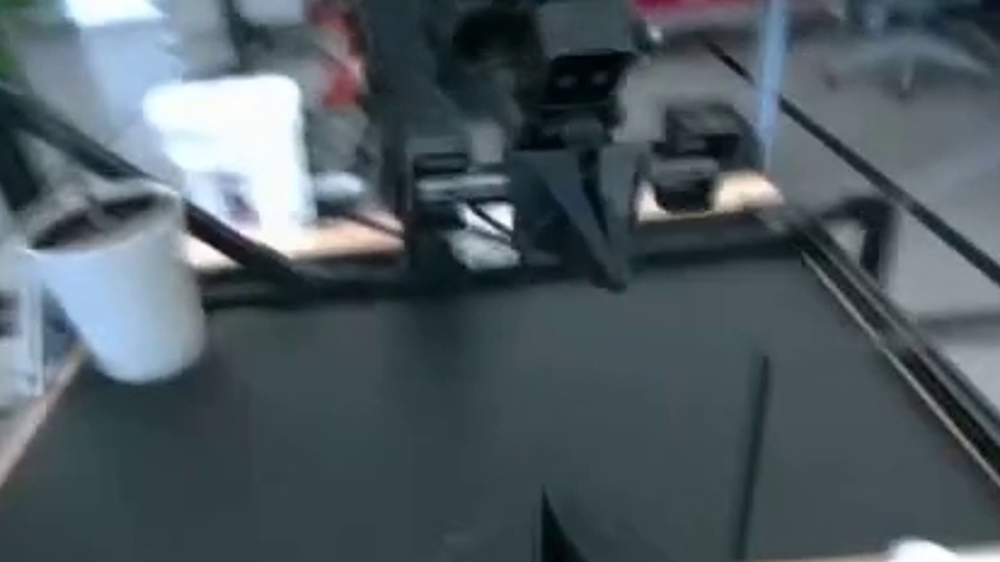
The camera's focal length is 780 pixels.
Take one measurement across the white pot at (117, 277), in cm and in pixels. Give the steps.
Real size ≈ 17.1 cm
Opposite edges: (97, 190), (134, 380)
Size in pixels = √((134 − 97)² + (380 − 190)²) = 194 px
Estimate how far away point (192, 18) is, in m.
2.484
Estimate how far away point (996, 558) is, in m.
0.390
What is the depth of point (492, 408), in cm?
60.6
